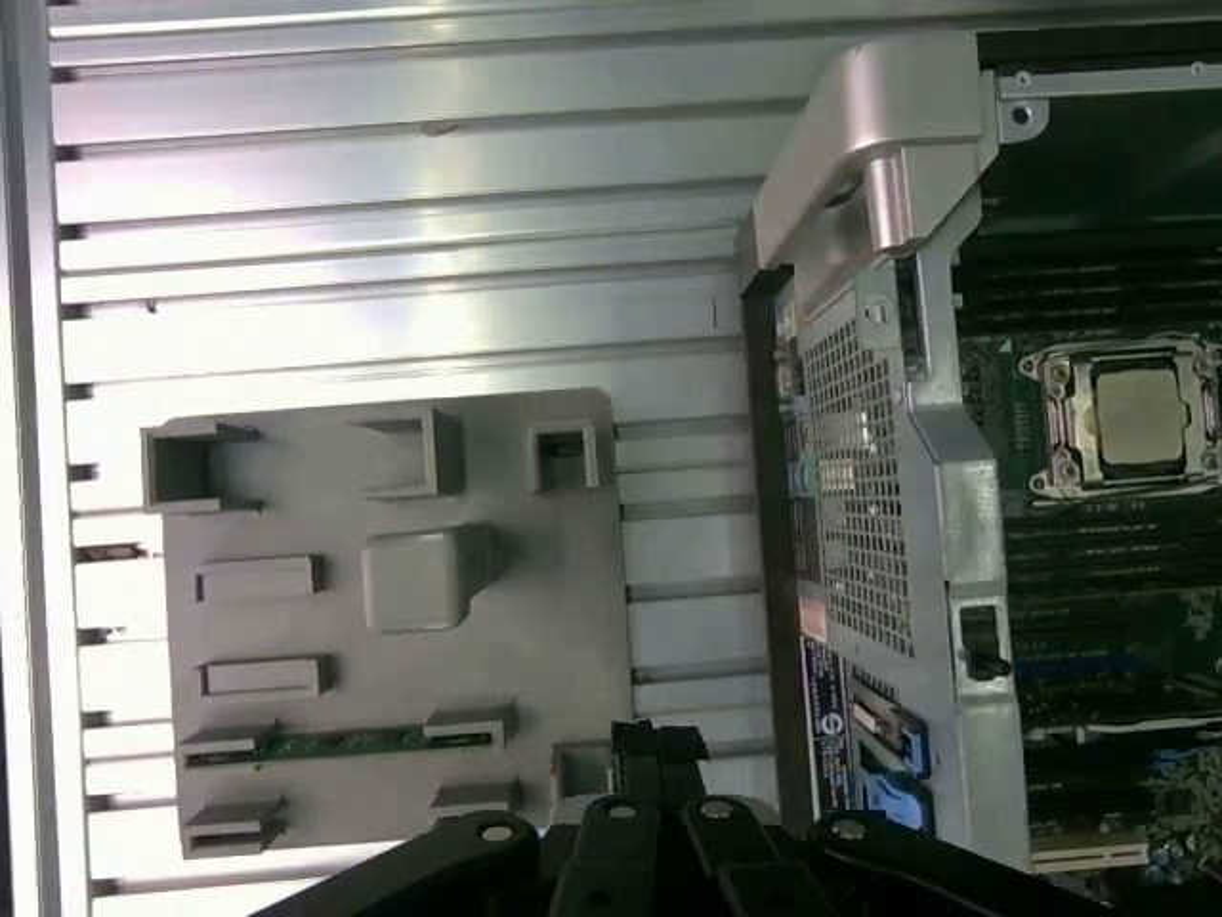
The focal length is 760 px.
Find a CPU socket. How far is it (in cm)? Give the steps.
Pixel: (1131, 405)
Endpoints: (1118, 342), (1126, 491)
Apparent span = sqrt((1126 - 1118)^2 + (491 - 342)^2) = 149 px
Actual span: about 7.0 cm
Distance = focal length * actual span / apparent span = 760 * 7.0 / 149 = 35.7 cm
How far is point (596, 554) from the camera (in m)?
0.364
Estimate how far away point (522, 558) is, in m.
0.362
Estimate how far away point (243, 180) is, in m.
0.374
